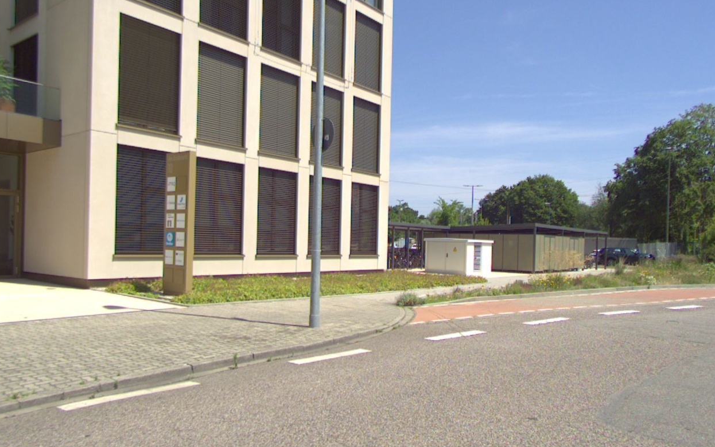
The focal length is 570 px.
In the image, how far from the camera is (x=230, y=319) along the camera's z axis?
33.5 ft

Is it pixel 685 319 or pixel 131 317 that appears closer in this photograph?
pixel 131 317

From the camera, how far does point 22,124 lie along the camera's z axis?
1492 centimetres

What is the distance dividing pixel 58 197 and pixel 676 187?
61617 mm

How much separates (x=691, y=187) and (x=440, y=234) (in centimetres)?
3414

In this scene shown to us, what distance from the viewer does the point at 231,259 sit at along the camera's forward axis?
1866 centimetres

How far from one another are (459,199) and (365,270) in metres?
36.5

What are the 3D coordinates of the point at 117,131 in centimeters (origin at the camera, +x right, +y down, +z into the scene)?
(-664, -246, 1538)

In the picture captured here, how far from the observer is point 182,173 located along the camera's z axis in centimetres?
1396

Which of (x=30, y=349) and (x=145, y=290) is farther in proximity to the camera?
(x=145, y=290)

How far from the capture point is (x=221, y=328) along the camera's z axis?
365 inches

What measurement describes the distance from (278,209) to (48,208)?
7661 millimetres

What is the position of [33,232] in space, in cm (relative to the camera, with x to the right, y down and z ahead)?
(-987, 26, 1665)

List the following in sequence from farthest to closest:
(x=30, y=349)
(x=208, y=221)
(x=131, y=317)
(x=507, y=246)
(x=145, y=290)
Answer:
(x=507, y=246)
(x=208, y=221)
(x=145, y=290)
(x=131, y=317)
(x=30, y=349)

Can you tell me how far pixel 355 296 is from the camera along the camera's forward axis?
1624 centimetres

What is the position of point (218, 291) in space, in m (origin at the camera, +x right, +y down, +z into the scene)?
(-3.32, 1.56, 13.26)

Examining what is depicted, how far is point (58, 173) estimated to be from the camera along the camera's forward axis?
1579cm

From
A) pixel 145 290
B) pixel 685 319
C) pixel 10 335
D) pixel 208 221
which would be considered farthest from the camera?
pixel 208 221

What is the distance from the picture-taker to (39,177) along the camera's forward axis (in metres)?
16.5

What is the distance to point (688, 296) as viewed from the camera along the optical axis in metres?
18.0

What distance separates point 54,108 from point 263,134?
6764 millimetres

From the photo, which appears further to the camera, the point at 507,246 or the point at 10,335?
the point at 507,246

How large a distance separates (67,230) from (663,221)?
66.0 meters
